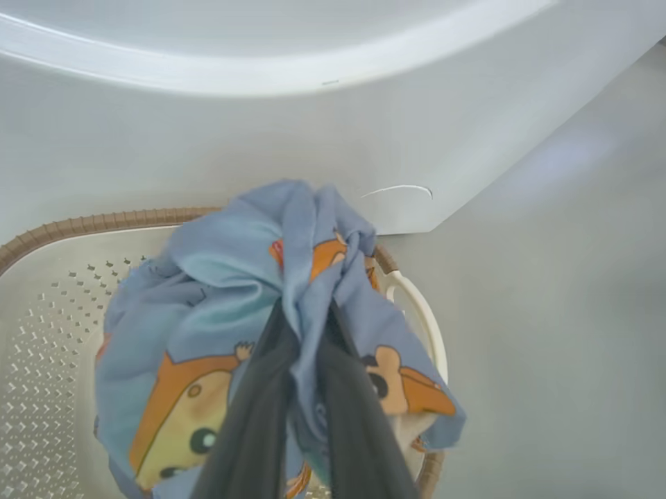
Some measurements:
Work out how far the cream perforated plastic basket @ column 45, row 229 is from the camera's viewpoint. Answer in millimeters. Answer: Depth: 198 mm.
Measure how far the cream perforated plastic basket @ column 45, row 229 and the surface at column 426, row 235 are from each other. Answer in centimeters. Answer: roughly 40.8 cm
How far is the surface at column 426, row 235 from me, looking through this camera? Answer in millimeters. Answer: 470 mm from the camera.
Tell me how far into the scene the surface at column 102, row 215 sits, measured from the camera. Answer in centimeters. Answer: I'd say 21.6 cm.
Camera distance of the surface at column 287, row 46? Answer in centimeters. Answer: Roughly 16.3 cm from the viewpoint.
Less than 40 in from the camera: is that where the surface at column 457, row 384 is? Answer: yes
